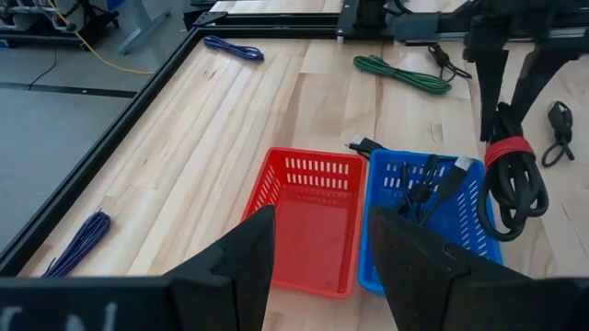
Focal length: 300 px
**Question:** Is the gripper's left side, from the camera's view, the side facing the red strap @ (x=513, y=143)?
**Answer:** no

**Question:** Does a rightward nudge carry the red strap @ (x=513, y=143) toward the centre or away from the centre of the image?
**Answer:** away from the centre

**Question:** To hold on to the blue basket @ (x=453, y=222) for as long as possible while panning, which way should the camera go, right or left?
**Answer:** right

